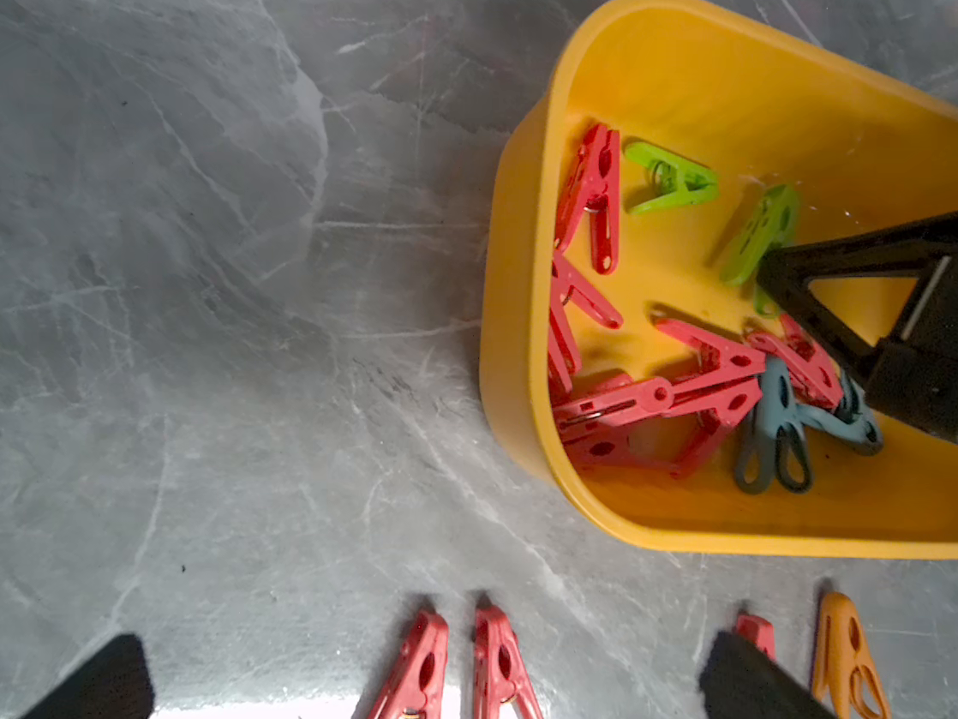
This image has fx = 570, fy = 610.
To drag a cursor across this photo from the green clothespin near (685, 182) to the red clothespin near (410, 697), which way would you move the mouse, right or left? left
Scrolling through this picture from its lower end, which of the green clothespin near (685, 182) or the red clothespin near (410, 697) do you come across first? the red clothespin
If the image were rotated 180 degrees, which side of the green clothespin near (685, 182) would the red clothespin near (410, 697) be on, right or left? right
